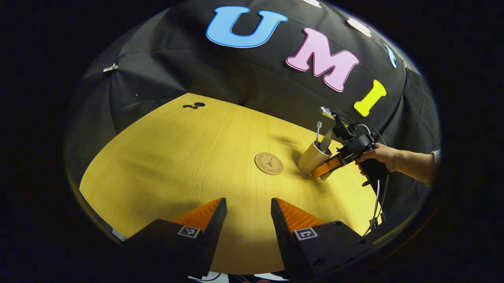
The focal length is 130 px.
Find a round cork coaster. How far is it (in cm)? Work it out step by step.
Pixel: (268, 163)
Edges: (254, 156), (283, 170)
Apparent size = √((283 - 254)² + (170 - 156)²) = 32 px
Actual size ≈ 9.6 cm
Distance from the camera = focal length · actual size / apparent size = 130 · 9.6 / 32 = 39.0 cm
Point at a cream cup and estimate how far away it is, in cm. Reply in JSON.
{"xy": [311, 159], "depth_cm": 34.8}
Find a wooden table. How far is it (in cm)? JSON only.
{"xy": [177, 157], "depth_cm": 25.8}
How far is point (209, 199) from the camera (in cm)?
21.2
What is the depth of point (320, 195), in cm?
32.2
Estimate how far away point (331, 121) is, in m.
0.655
